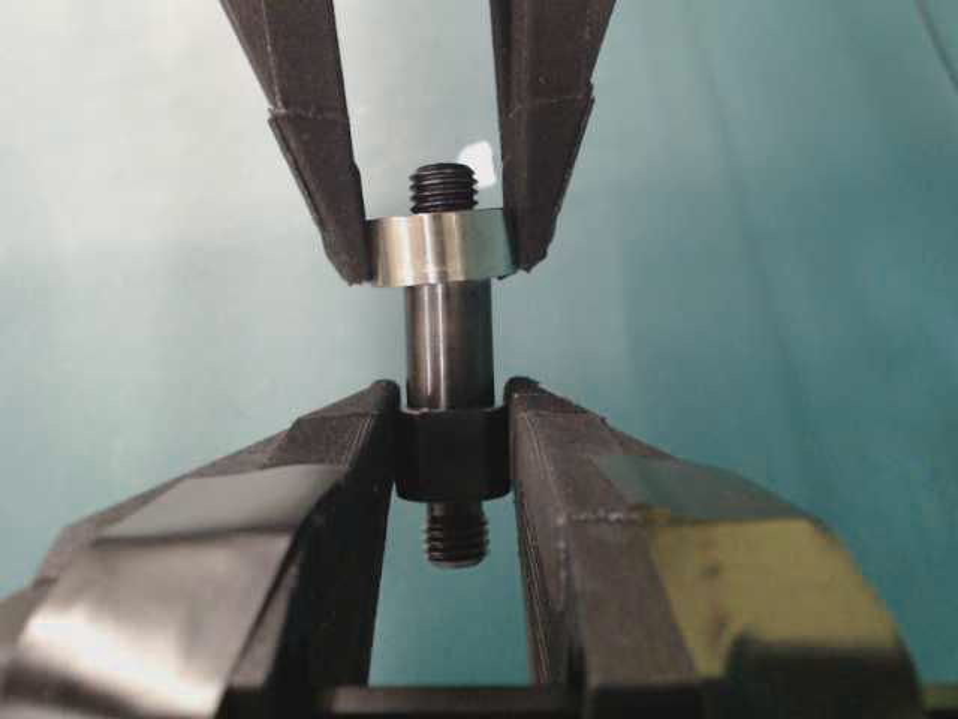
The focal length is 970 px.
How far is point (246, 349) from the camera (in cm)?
26.7
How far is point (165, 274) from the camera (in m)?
0.282
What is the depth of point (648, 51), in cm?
29.9
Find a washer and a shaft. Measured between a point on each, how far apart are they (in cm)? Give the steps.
Washer: pixel (440, 249), depth ≈ 15.5 cm
Shaft: pixel (449, 337), depth ≈ 15.8 cm
Offset in the image plane ≈ 1.4 cm
Depth offset = 15.8 - 15.5 = 0.3 cm
Total distance = √(offset in the image plane² + depth offset²) = √(1.4² + 0.3²) = 1.4 cm
